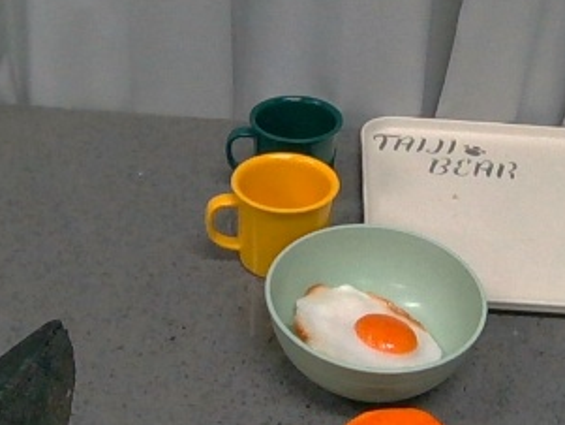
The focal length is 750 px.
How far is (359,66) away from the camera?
712mm

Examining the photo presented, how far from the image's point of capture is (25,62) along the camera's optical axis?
0.754 meters

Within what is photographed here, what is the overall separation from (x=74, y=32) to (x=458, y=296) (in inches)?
18.09

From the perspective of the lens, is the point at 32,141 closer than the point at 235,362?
No

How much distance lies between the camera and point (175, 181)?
658mm

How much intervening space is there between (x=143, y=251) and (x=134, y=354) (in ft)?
0.370

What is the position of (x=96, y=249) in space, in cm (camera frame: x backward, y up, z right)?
(-57.1, -2.8, -14.0)

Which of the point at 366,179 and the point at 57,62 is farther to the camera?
the point at 57,62

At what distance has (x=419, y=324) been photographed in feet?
1.597

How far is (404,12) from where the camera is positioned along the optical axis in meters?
0.673

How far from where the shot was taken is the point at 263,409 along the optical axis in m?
0.444

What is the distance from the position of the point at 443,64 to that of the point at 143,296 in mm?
375

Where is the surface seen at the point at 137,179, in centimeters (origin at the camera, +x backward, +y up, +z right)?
(-66.0, 2.9, -12.6)

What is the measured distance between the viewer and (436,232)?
59.9cm

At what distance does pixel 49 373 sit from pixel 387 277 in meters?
0.426

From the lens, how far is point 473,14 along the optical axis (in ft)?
2.178

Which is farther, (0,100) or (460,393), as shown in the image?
(0,100)

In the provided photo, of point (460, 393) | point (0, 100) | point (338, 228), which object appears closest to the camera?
point (460, 393)

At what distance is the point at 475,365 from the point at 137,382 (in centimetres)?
21.4

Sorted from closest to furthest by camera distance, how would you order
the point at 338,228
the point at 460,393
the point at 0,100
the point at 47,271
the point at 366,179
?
the point at 460,393, the point at 338,228, the point at 47,271, the point at 366,179, the point at 0,100

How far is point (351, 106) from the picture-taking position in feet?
2.425

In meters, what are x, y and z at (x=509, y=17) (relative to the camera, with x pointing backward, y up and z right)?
(-0.668, 0.175, 0.205)

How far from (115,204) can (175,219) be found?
5.6 centimetres
